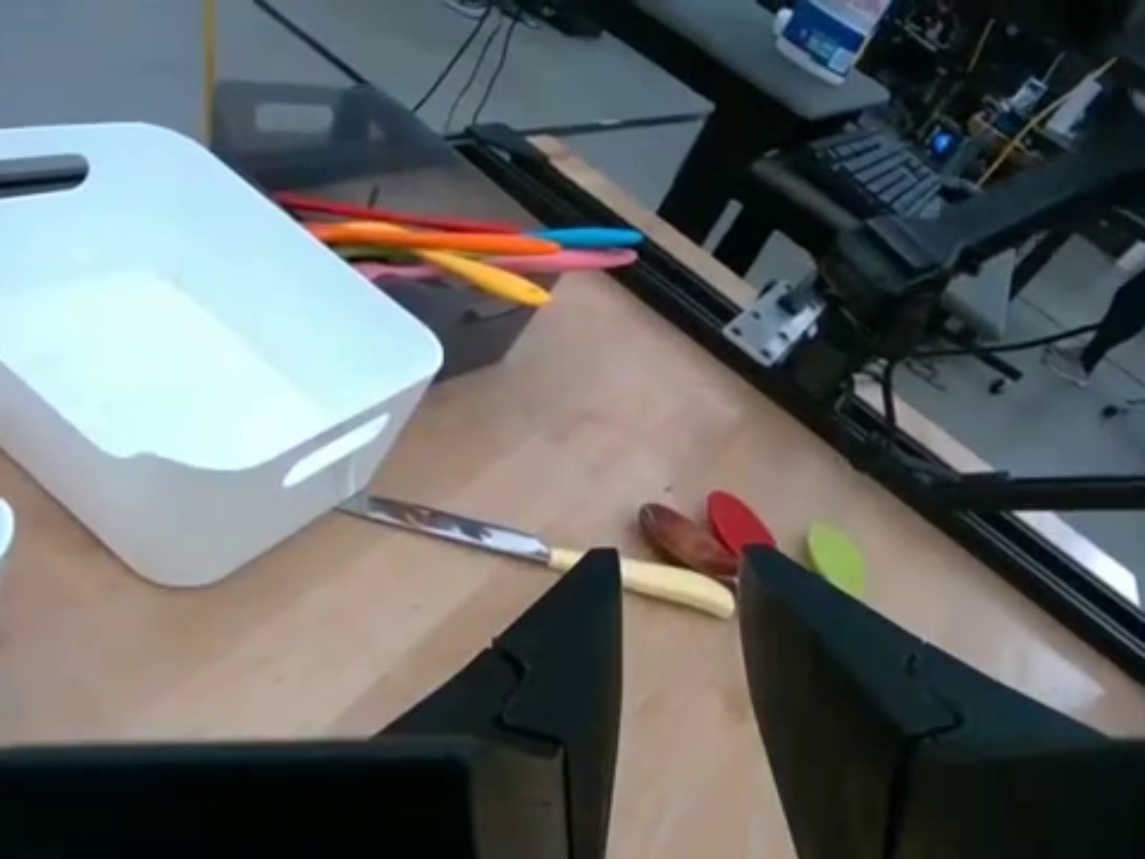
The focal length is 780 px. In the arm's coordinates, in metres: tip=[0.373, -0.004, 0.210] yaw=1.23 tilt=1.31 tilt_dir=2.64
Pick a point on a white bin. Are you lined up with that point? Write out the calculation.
White bin: at (163, 347)
Where the gripper would land if it went straight down: below the image
Error right in the image ≈ -0.143 m
Error up in the image ≈ 0.250 m
Image right, in the arm's axes = (cos(yaw), sin(yaw)) = (cos(1.23), sin(1.23)) = (0.334, 0.942)
Image up, in the arm's axes = (-sin(yaw), cos(yaw)) = (-0.942, 0.334)
Move = error right × image right + error up × image up = -0.143 × (0.334, 0.942) + 0.250 × (-0.942, 0.334) = (-0.283, -0.051) m
Target = tip + move = (0.373, -0.004) + (-0.283, -0.051) = (0.090, -0.055) m
Length of the move = √((-0.283)² + (-0.051)²) = 0.288 m
Lined up (within 0.02 m)? 0.288 ≥ 0.02, so no
